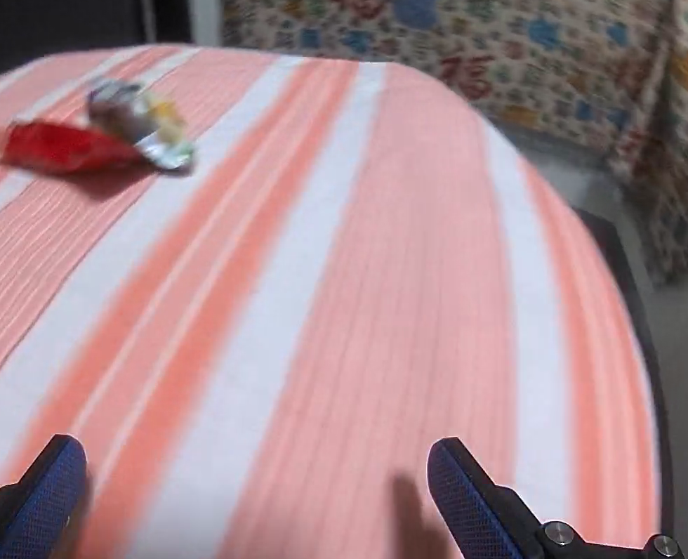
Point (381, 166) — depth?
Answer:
In this image, the depth of point (381, 166) is roughly 25.9 cm.
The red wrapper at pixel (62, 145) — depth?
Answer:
In this image, the depth of the red wrapper at pixel (62, 145) is roughly 20.0 cm.
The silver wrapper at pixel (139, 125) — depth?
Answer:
In this image, the depth of the silver wrapper at pixel (139, 125) is roughly 20.9 cm.
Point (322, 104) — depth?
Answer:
In this image, the depth of point (322, 104) is roughly 31.4 cm.
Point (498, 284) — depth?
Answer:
In this image, the depth of point (498, 284) is roughly 19.9 cm.
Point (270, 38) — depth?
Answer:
In this image, the depth of point (270, 38) is roughly 84.5 cm.
